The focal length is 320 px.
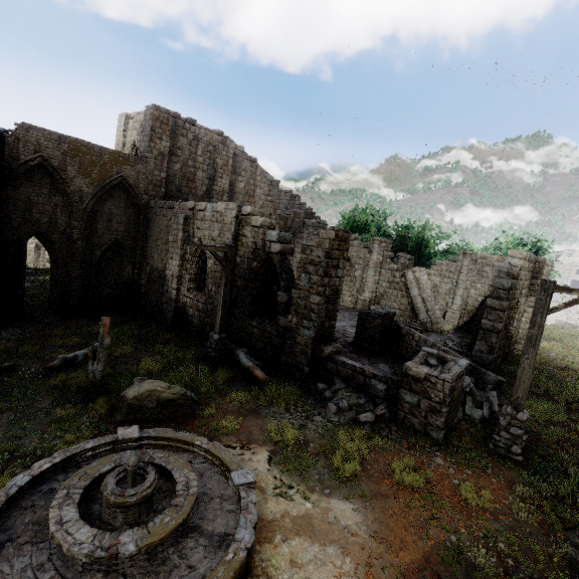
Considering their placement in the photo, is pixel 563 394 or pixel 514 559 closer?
pixel 514 559

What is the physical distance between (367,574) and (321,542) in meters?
0.83

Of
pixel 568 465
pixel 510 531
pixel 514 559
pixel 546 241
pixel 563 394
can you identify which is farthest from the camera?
pixel 546 241

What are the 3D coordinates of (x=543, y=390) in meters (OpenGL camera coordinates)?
(10.94, -4.33, -13.73)

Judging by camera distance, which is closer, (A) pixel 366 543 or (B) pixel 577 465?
(A) pixel 366 543

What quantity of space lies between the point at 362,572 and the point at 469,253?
2499 centimetres

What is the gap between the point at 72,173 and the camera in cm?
1772

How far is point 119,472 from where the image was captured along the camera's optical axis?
5317 mm

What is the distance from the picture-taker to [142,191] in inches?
823

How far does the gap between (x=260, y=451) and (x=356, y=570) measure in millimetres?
3122

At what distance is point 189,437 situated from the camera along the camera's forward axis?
7.17 m

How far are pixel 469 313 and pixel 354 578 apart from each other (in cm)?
2482

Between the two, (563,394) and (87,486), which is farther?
(563,394)

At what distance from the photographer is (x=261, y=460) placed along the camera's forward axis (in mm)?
7371

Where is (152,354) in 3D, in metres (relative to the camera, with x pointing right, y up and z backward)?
(-5.66, -2.66, -13.52)

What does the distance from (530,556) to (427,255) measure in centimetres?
2983

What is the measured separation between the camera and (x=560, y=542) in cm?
608

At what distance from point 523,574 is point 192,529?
552cm

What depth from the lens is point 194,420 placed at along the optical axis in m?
8.81

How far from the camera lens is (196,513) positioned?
554 cm

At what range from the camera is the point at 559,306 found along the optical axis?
7971 mm

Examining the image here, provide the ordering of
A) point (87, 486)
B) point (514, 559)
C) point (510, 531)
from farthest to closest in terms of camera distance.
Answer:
point (510, 531)
point (514, 559)
point (87, 486)

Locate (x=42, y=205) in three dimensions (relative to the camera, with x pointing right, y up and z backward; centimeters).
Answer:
(-1302, 446, -1718)
